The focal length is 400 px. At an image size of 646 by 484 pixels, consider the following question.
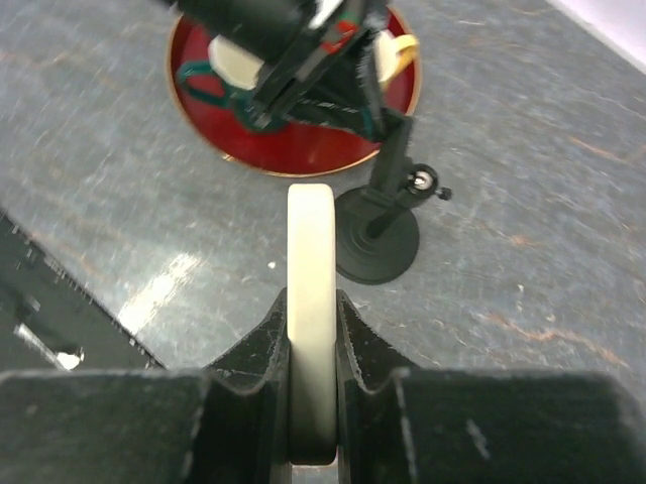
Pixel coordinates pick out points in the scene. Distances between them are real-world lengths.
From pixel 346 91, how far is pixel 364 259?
0.217 meters

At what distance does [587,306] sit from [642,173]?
20.2cm

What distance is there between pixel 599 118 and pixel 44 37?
711 mm

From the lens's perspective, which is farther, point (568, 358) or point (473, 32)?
point (473, 32)

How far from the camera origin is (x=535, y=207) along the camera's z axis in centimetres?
48.2

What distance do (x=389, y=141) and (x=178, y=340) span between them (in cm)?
28.8

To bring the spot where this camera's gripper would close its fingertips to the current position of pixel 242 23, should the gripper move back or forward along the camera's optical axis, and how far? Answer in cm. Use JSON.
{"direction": "forward", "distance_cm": 4.1}

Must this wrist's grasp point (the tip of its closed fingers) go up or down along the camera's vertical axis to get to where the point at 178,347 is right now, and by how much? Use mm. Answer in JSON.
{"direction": "down", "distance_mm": 86}

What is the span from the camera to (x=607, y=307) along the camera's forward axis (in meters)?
0.460

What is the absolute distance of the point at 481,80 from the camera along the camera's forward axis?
20.42 inches

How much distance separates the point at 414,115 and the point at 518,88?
0.155 metres

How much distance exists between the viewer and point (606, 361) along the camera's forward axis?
44.4 cm

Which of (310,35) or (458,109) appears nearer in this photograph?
(310,35)

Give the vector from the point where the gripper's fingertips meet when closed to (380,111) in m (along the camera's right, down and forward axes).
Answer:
(0.041, -0.108, 0.113)

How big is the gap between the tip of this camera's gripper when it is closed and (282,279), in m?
0.284

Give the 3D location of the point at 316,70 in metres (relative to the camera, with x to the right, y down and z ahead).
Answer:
(-0.002, -0.089, 0.202)

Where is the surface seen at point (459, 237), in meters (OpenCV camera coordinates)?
(0.162, -0.007, 0.462)

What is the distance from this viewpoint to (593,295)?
0.462 metres

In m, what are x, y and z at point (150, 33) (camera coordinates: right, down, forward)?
(-0.211, -0.260, 0.485)

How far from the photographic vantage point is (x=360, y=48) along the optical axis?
0.659 feet

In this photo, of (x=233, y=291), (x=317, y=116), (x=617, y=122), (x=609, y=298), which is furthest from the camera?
(x=617, y=122)

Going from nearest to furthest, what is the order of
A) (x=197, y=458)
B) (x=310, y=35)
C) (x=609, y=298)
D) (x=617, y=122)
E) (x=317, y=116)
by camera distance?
(x=197, y=458) < (x=310, y=35) < (x=317, y=116) < (x=609, y=298) < (x=617, y=122)

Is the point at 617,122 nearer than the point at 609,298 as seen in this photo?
No

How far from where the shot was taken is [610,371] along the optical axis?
1.450 ft

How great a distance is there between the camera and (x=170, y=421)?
0.031m

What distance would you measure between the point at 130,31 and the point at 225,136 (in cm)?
18.8

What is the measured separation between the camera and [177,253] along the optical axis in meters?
0.425
